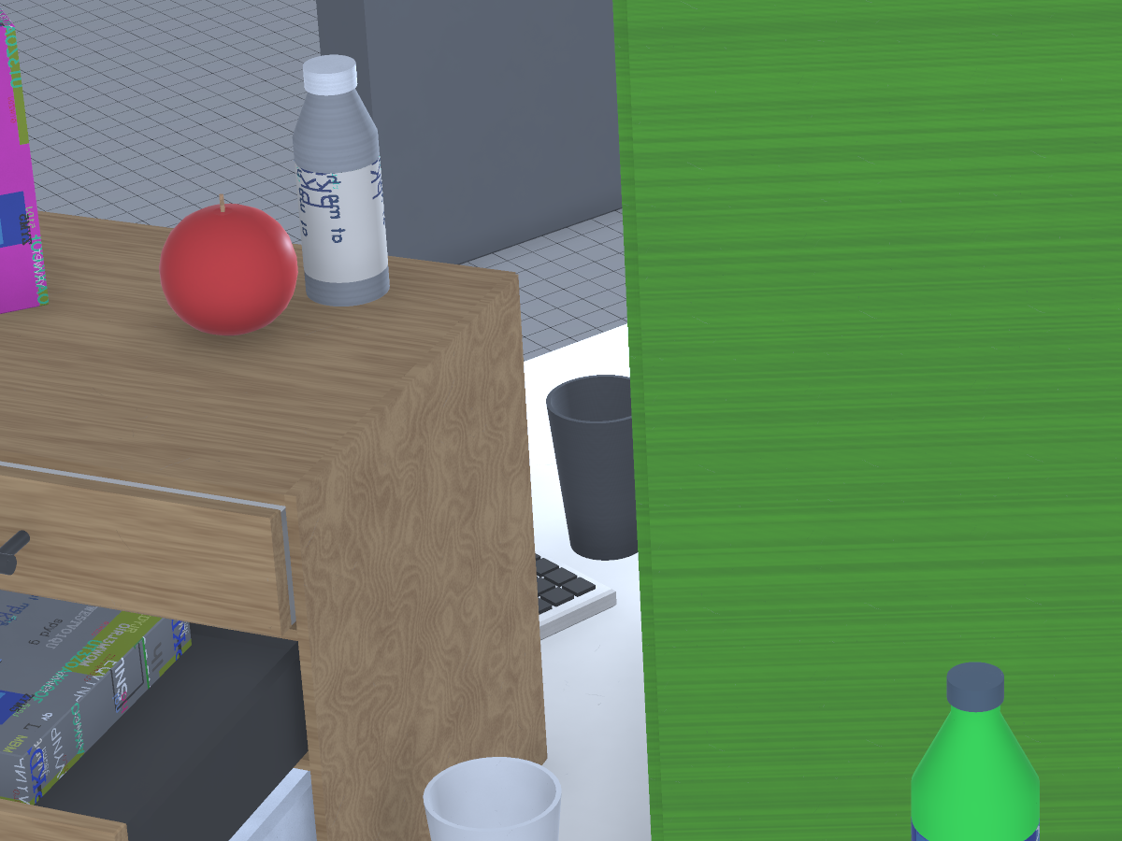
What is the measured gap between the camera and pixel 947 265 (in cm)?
194.9

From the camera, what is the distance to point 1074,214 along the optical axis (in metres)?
1.934

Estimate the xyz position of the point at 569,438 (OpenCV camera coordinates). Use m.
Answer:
(0.006, 0.012, 2.474)

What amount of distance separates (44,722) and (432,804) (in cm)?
23.3

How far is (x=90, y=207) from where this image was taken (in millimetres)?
4799

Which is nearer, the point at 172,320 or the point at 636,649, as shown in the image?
the point at 172,320

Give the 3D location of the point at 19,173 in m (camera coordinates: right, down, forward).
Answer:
(-0.309, -0.141, 2.100)

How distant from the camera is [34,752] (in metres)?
1.942

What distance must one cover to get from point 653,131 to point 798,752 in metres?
0.388

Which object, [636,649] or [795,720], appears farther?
[636,649]

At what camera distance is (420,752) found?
2105mm

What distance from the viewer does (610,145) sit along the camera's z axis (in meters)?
4.657

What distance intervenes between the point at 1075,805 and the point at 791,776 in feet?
0.536

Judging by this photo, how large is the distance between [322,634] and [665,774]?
0.810 feet

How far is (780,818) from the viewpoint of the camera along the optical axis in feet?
6.911

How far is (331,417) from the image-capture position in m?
1.990

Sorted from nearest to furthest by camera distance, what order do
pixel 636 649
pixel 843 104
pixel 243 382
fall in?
1. pixel 843 104
2. pixel 243 382
3. pixel 636 649

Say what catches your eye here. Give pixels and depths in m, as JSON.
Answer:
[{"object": "box", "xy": [70, 681], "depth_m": 2.000}, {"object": "bottle", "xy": [339, 188], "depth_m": 2.085}]
